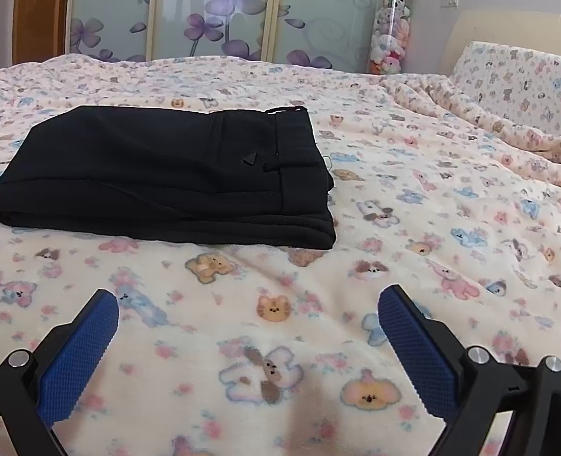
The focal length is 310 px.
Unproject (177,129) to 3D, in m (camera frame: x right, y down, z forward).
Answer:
(-0.111, -0.107, 0.317)

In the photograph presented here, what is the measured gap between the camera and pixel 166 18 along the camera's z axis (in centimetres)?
172.8

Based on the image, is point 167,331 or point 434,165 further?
point 434,165

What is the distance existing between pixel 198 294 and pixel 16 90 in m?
0.88

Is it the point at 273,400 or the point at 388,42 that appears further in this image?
the point at 388,42

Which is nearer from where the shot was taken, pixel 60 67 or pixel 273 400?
pixel 273 400

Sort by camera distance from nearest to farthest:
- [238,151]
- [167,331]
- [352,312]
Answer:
[167,331]
[352,312]
[238,151]

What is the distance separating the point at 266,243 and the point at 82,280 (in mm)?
136

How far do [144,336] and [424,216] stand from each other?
10.94 inches

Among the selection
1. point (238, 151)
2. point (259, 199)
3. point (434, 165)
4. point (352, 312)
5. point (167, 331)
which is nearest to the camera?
point (167, 331)

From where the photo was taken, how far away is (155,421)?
102mm

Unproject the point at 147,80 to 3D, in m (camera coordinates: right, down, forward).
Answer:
(-0.410, -0.455, 0.838)

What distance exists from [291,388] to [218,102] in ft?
1.70

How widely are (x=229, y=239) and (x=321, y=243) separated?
7.0cm

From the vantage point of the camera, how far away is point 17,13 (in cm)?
175.8

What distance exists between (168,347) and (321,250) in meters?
0.14

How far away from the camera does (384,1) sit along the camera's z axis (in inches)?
63.20

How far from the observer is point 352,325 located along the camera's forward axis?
0.18 m

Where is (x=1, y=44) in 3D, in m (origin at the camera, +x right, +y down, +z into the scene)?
(-2.814, -1.824, 1.811)

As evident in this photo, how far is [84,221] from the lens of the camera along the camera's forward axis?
216mm

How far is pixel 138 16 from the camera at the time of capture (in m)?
1.69

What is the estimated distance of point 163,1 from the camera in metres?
1.65

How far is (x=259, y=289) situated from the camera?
20.3 centimetres
